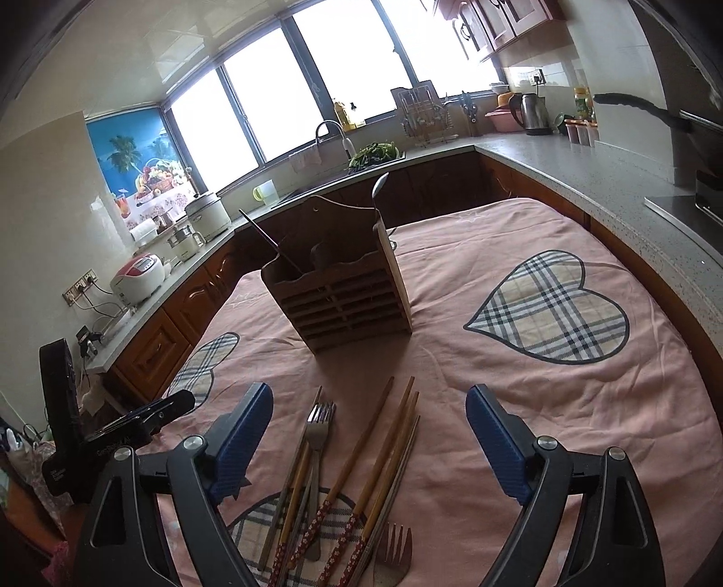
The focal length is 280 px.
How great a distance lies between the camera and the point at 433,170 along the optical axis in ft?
3.904

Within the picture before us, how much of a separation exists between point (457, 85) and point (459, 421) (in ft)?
6.889

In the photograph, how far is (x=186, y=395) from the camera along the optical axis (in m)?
0.188

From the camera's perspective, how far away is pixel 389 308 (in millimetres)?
326

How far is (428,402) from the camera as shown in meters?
0.253

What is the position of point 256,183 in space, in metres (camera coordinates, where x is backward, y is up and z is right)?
(-1.867, 0.977, -0.853)

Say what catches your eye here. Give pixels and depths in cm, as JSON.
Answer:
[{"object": "utensils", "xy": [344, 479], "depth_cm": 21.3}, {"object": "holder", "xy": [344, 289], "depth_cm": 31.1}, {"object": "cloth", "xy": [520, 407], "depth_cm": 20.8}]

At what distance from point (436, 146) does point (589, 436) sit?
154.0 cm

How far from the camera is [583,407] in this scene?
0.567 feet

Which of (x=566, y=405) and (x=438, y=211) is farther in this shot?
(x=438, y=211)

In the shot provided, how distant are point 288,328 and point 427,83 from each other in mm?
1693

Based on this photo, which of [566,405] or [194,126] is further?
[194,126]

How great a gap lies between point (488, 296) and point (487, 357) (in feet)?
0.332

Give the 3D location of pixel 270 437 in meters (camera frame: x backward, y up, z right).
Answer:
(-0.281, -0.146, -0.111)

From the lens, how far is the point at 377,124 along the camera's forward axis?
4.980ft

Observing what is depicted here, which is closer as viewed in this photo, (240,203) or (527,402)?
(527,402)

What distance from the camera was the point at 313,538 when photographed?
17.5cm

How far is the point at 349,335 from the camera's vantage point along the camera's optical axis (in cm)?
35.5
